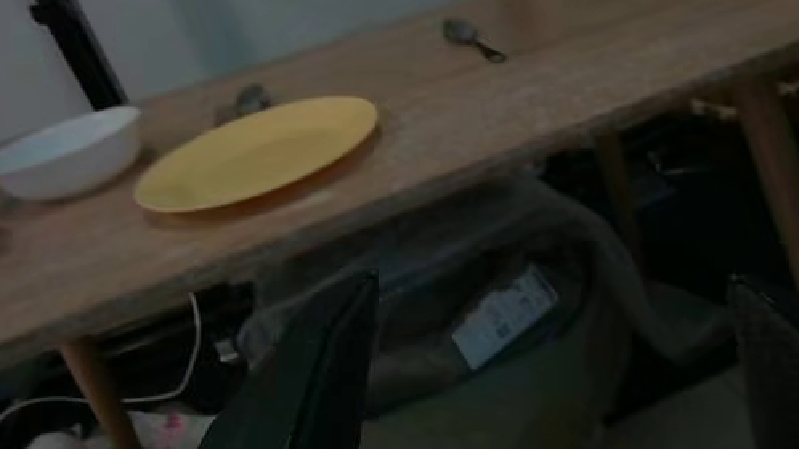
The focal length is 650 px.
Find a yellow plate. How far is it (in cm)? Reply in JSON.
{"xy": [326, 125], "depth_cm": 61.1}
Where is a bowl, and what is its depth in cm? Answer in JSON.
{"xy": [58, 162], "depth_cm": 59.7}
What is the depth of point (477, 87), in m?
0.65
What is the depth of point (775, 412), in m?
0.09
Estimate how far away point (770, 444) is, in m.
0.09
